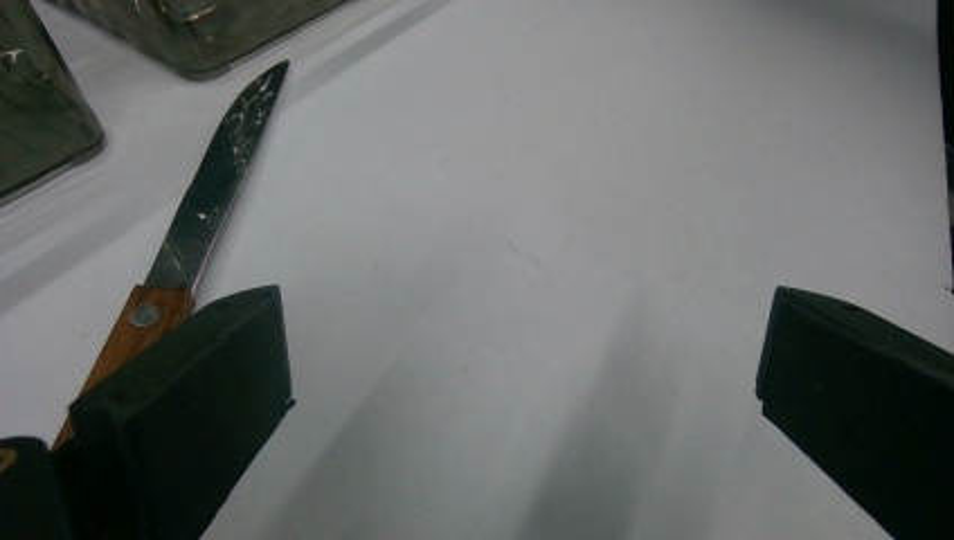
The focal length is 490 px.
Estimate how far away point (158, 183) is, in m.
0.15
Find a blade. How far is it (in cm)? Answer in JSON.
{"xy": [203, 208], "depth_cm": 14.3}
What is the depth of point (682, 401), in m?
0.13
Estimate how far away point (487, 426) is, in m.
0.12
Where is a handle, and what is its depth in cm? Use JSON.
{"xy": [156, 309], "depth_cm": 11.7}
